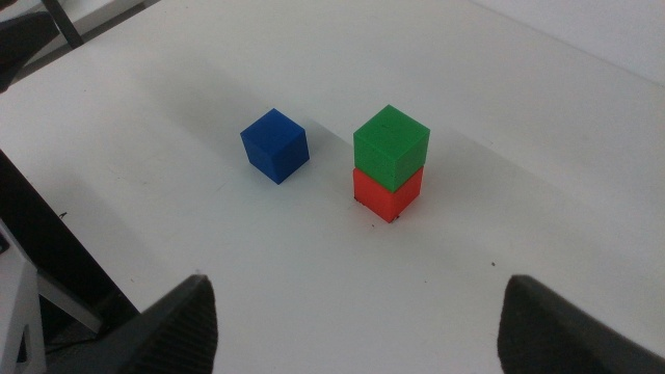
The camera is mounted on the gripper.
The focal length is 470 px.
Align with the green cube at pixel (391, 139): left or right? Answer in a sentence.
To line up with the green cube at pixel (391, 139), the gripper must shift right.

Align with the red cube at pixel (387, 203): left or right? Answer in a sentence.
To line up with the red cube at pixel (387, 203), the gripper must shift right.

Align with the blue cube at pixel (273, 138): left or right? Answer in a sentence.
To line up with the blue cube at pixel (273, 138), the gripper must shift left.

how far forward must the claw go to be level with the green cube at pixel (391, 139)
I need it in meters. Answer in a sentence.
To be level with the green cube at pixel (391, 139), the gripper must still advance 0.30m.

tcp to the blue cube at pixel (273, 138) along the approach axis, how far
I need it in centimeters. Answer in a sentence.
The axial distance from the jaws to the blue cube at pixel (273, 138) is 38cm.

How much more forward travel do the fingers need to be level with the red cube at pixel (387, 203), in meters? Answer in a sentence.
Measured along the approach axis, the fingertips are short of the red cube at pixel (387, 203) by 0.32m.

